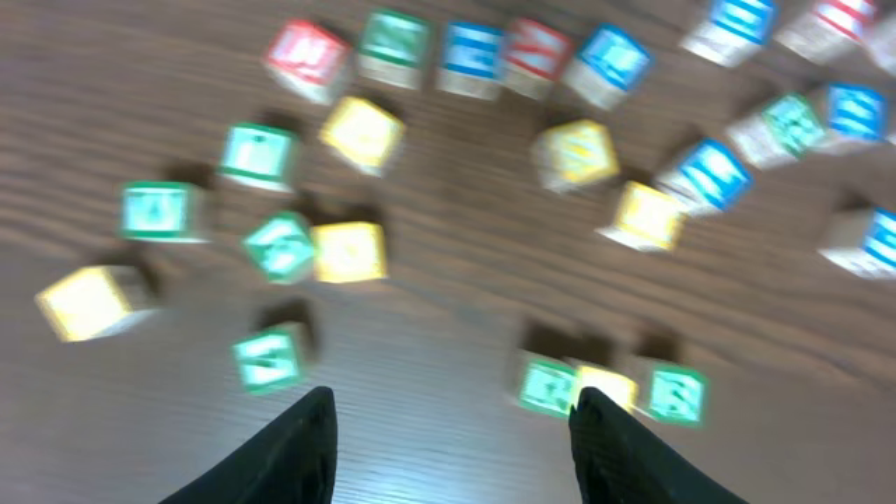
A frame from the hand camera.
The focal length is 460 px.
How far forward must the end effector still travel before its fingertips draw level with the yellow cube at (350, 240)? 6.1 inches
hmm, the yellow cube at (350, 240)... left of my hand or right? Left
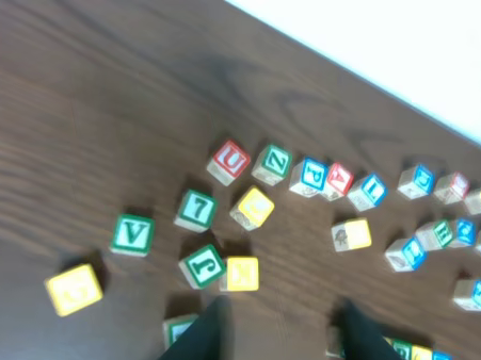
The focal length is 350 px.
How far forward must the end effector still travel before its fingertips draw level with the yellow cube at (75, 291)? 5.3 inches
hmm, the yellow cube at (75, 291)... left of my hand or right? Left
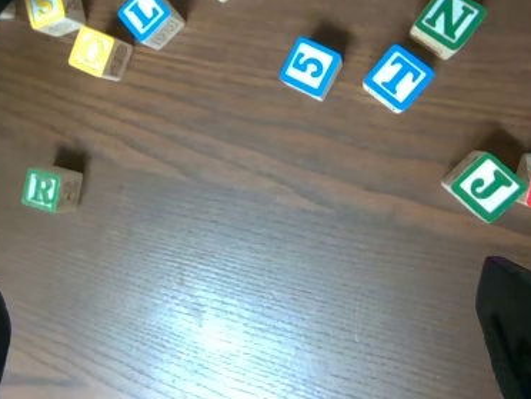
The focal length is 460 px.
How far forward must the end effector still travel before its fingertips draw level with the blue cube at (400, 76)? 7.7 inches
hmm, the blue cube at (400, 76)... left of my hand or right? Right
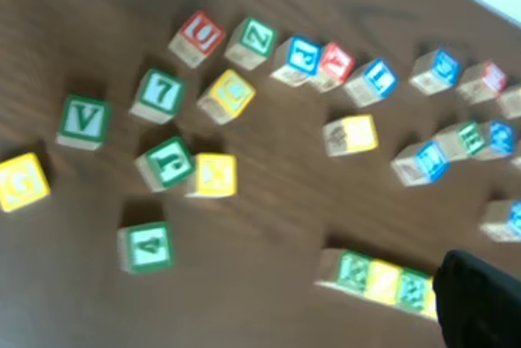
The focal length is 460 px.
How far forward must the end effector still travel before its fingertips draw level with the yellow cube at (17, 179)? 7.0 inches
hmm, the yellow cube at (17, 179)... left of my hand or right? Left
